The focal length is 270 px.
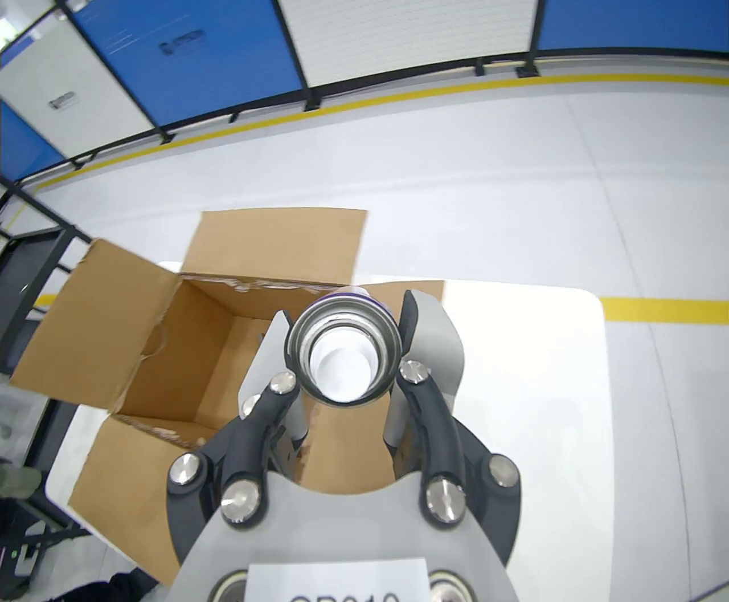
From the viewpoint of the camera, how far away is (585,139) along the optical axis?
4.374ft

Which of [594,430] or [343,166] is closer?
[594,430]

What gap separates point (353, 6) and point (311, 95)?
2.038 feet

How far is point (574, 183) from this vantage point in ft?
4.035

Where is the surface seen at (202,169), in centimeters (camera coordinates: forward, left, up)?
(193.7, 111.1, 95.4)

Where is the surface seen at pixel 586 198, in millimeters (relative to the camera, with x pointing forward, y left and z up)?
(1182, -1040, 473)

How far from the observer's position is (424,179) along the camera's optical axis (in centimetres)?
145.7

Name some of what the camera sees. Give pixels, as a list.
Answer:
- can (342, 365)

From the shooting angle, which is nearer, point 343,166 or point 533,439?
point 533,439

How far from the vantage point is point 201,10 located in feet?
4.932

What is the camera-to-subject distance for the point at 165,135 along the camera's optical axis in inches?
88.77

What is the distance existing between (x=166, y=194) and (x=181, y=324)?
6.371 ft

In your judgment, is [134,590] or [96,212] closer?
[134,590]

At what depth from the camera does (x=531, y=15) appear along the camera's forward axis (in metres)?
1.389

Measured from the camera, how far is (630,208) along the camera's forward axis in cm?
110.7

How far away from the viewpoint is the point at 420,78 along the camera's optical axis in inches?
71.39

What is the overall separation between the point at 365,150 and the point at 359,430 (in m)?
1.750

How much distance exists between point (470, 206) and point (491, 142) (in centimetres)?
49.8
